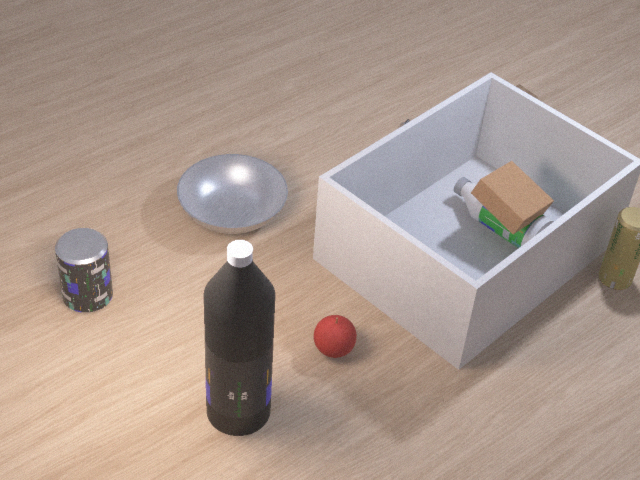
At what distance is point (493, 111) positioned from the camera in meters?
1.856

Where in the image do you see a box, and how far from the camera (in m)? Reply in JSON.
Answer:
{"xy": [512, 197], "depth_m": 1.698}

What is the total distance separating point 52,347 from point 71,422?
0.451 ft

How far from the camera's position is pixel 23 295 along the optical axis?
164.8cm

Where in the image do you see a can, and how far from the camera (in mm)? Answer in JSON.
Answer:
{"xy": [84, 270], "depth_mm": 1564}

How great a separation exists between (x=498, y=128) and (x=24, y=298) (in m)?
0.819

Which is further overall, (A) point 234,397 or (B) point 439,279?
(B) point 439,279

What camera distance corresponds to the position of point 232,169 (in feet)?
6.021

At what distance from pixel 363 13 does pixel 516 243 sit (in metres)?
0.718

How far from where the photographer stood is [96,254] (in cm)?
156.4

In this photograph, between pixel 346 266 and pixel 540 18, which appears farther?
pixel 540 18

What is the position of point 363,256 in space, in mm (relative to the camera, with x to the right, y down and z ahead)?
(64, 24, 1633)

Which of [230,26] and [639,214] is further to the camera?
[230,26]

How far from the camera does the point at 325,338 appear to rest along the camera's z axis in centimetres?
156.1

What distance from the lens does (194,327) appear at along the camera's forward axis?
1.623 metres

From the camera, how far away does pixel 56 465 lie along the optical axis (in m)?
1.441

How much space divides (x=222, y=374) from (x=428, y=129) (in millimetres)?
578

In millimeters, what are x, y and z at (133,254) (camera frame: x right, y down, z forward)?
(-290, 23, 1722)

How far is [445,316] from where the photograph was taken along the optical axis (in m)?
1.556
